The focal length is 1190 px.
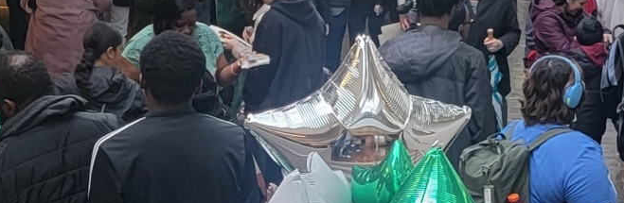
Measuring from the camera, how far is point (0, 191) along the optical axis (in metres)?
3.56

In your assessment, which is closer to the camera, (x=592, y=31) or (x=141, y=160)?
(x=141, y=160)

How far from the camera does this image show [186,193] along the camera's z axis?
3.36m

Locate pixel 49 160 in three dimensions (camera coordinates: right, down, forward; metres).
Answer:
(-0.78, 0.18, 3.61)

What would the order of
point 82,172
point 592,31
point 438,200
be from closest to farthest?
point 438,200
point 82,172
point 592,31

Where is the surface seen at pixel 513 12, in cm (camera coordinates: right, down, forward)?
(113, -50, 663)

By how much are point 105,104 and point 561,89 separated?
1.71 m

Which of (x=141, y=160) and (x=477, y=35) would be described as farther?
(x=477, y=35)

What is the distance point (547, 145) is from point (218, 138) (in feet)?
3.62

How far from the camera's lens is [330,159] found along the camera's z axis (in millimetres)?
3586

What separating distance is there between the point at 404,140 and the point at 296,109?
35cm

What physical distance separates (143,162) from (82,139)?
0.43 m

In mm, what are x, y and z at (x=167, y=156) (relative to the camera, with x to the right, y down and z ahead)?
(-398, 152, 3325)

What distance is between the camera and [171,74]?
130 inches

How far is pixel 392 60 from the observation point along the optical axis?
4949 millimetres

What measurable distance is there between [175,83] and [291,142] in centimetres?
43

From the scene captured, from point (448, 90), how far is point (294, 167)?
4.77ft

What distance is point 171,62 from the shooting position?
3.32m

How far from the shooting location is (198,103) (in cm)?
478

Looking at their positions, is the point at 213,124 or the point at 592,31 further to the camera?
the point at 592,31

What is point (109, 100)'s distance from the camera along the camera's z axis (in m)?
4.53

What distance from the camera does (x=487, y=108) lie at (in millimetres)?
4992

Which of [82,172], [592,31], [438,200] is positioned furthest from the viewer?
[592,31]
